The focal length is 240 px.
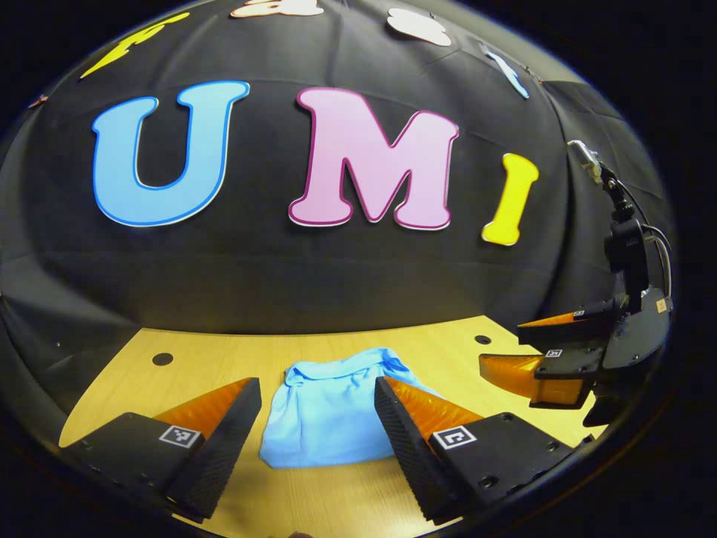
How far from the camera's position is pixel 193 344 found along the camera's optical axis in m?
0.438

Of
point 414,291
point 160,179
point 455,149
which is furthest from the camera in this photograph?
point 414,291

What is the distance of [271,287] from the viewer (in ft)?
1.494

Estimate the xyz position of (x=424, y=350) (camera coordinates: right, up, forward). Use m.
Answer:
(0.164, -0.217, 0.525)

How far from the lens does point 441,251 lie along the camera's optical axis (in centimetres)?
52.4

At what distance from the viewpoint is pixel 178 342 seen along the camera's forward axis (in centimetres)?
42.7

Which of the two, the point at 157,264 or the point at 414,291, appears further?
the point at 414,291

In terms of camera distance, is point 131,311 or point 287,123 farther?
point 131,311

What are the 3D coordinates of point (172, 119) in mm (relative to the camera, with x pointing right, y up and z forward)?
(-302, 305, 235)

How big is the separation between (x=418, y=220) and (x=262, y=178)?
1.012 feet

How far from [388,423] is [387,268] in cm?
41.8

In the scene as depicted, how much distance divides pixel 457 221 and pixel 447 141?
0.202 metres

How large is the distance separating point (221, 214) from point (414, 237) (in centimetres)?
37.6

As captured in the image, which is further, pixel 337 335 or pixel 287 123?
pixel 337 335

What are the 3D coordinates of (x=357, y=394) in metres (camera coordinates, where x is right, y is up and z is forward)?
(0.007, -0.252, 0.371)

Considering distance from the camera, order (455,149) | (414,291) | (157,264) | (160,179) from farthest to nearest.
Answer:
(414,291), (455,149), (157,264), (160,179)

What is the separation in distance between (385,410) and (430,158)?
0.475 metres

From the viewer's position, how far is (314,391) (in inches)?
14.58

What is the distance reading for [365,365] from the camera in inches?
17.79

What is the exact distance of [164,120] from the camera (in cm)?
23.0

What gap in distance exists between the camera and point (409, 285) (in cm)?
54.8

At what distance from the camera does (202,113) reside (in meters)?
0.253

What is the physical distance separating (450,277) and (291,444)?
0.526m
